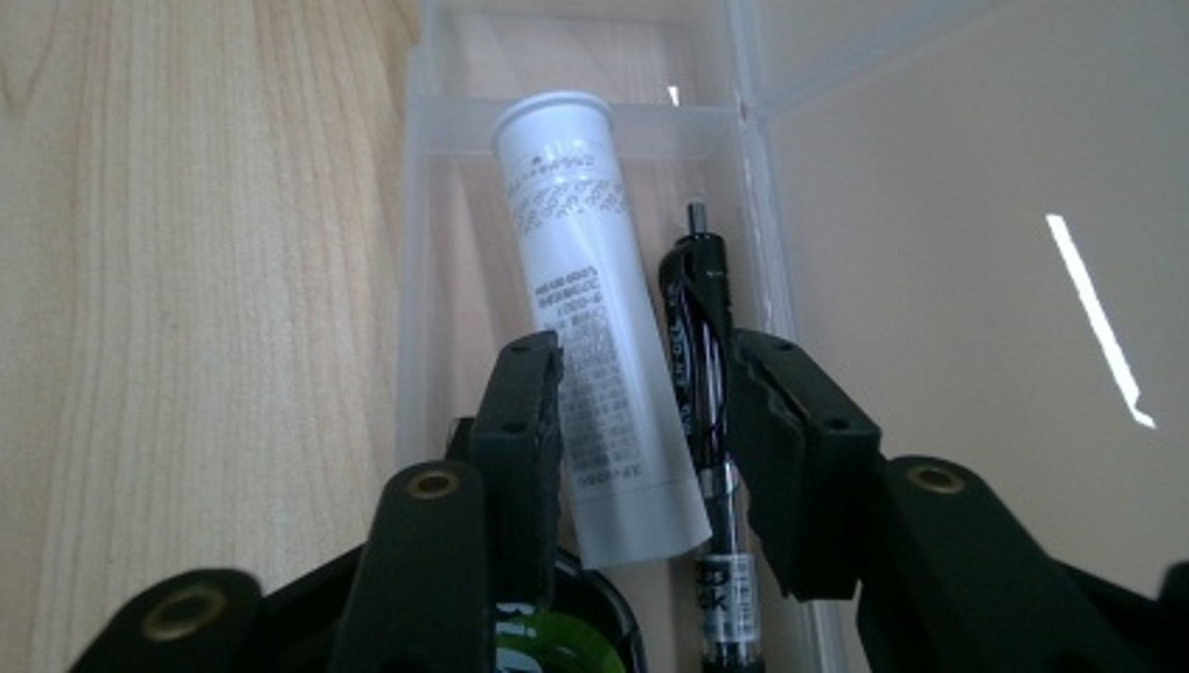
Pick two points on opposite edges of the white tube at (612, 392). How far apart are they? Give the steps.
Actual span ~ 8.9 cm
Opposite edges: (550, 95), (648, 558)
Span in pixels = sqrt((648 - 550)**2 + (558 - 95)**2) = 473 px
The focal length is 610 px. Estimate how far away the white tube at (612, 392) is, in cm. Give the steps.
Distance from the camera = focal length * actual span / span in pixels = 610 * 8.9 / 473 = 11.5 cm
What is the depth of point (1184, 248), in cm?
14.0
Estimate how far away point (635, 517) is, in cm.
10.7
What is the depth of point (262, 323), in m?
0.127
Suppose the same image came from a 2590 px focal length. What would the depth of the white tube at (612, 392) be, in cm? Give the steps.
Distance from the camera = focal length * actual span / span in pixels = 2590 * 8.9 / 473 = 48.7 cm
